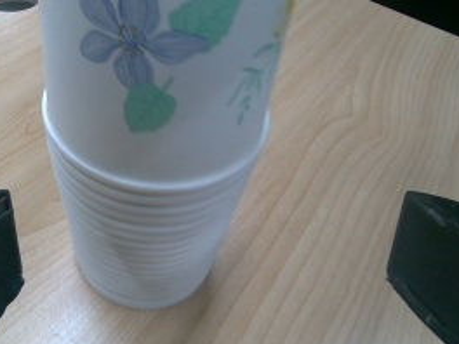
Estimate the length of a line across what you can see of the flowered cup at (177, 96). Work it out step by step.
Physical size ≈ 5.9 cm
Opposite edges: (46, 96), (268, 96)
Size in the image = 268 − 46 = 222 px
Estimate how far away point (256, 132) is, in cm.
10.9
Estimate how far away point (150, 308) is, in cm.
18.1
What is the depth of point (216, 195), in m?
0.115
